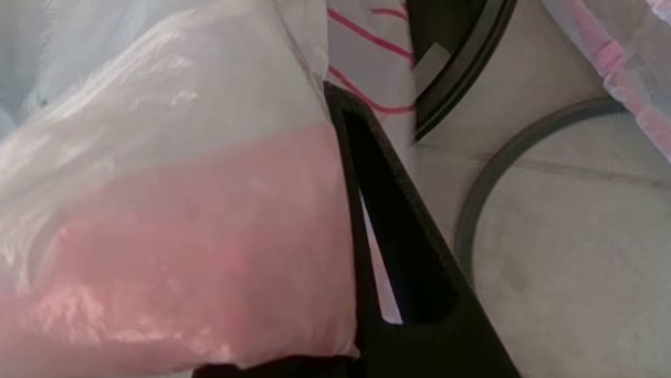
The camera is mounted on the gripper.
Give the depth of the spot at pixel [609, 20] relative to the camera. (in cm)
47.7
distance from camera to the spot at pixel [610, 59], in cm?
47.9
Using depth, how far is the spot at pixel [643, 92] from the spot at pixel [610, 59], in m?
0.031
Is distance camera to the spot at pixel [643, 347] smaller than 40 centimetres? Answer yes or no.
no
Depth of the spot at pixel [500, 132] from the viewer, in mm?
551
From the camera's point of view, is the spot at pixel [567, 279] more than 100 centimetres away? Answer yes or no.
no
